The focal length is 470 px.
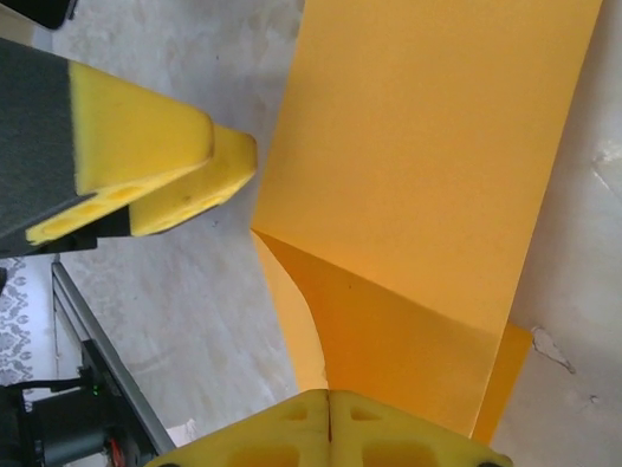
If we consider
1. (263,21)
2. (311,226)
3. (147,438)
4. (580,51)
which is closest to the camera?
(580,51)

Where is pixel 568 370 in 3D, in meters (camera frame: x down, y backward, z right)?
(0.033, -0.108, 0.061)

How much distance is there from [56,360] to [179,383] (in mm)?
515

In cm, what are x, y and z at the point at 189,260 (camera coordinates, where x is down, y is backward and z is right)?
(1.6, -28.0, -7.2)

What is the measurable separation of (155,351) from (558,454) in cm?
29.6

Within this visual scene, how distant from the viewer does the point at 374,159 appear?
136 mm

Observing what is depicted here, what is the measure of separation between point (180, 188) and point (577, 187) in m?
0.139

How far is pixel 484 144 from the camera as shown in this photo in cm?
11.2

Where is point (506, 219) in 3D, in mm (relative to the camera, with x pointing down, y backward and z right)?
(-3, -109, 47)

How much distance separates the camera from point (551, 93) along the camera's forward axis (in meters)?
0.102

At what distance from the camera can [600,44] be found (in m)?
0.097

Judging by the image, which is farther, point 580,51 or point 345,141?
point 345,141

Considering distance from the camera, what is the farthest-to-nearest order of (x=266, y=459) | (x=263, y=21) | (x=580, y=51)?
(x=263, y=21) → (x=580, y=51) → (x=266, y=459)

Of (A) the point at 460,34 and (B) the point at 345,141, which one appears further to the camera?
(B) the point at 345,141

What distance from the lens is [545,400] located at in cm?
11.3

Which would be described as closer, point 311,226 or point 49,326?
point 311,226

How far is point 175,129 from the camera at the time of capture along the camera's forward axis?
0.437ft

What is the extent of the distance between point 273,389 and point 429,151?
0.142m

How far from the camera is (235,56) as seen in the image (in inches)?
8.55

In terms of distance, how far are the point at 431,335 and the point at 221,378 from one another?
172 mm

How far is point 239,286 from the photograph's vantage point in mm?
233

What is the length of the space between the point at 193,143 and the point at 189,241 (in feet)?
0.491

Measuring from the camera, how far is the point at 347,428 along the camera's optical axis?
0.073m
